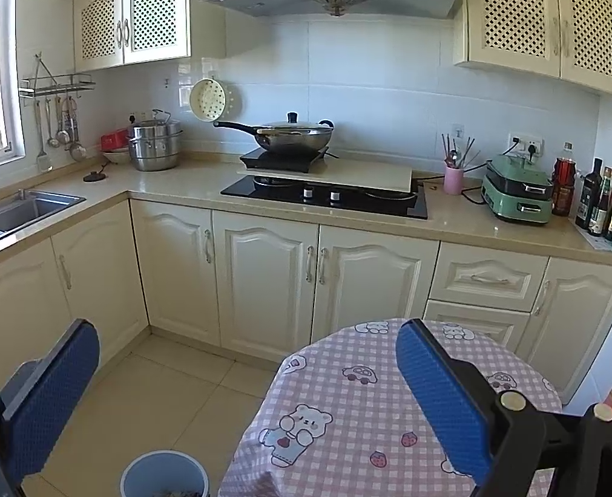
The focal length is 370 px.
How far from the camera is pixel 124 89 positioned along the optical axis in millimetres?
1838

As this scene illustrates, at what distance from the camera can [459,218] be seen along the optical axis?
1.22 meters

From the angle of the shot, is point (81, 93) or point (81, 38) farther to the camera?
point (81, 93)

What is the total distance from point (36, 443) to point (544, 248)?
129.8 centimetres

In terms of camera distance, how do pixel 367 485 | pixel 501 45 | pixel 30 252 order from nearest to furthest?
1. pixel 367 485
2. pixel 30 252
3. pixel 501 45

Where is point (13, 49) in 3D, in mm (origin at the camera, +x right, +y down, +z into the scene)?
(-1311, -904, 1127)

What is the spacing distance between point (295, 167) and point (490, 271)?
0.79m

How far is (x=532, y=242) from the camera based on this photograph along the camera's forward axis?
106.0 cm

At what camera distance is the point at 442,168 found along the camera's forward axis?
1583mm

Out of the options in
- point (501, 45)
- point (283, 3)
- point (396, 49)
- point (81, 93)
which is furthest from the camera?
point (81, 93)

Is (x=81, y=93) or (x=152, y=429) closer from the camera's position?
(x=152, y=429)

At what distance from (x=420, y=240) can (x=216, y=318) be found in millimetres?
906

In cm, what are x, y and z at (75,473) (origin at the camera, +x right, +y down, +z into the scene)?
(-77.3, 84.2, 96.7)

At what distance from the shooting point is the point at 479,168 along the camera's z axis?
1528 mm

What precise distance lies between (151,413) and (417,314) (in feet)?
3.57

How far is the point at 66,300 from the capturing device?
1148mm

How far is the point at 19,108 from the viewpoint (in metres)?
1.25

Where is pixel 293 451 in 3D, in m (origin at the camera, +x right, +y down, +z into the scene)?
(-0.009, 0.314, 0.517)

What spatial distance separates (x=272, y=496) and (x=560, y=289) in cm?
111.3

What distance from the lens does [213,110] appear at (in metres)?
1.70

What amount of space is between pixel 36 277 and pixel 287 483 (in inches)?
40.94

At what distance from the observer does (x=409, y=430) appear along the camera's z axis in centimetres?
55.9

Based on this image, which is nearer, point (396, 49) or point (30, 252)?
point (30, 252)
